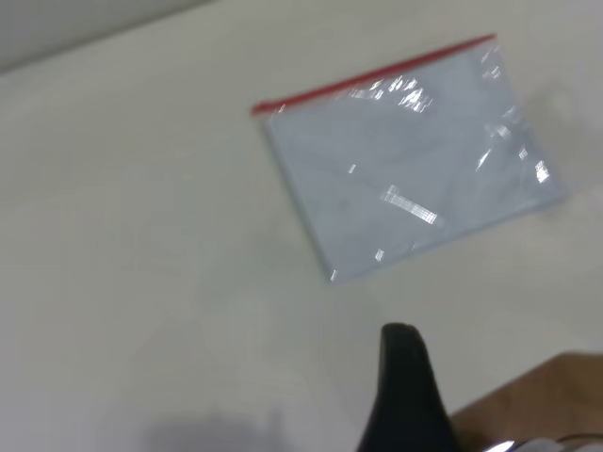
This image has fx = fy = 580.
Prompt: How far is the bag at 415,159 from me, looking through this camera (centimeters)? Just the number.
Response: 55.0

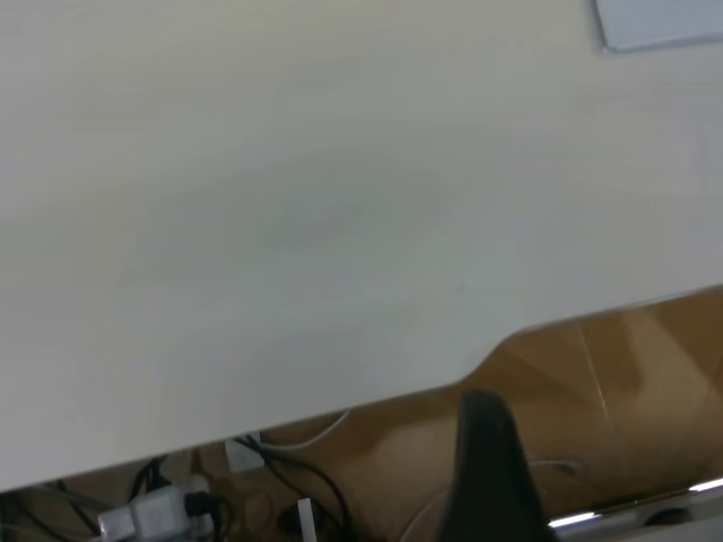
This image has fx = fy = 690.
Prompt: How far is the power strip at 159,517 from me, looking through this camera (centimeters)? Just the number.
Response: 112.2

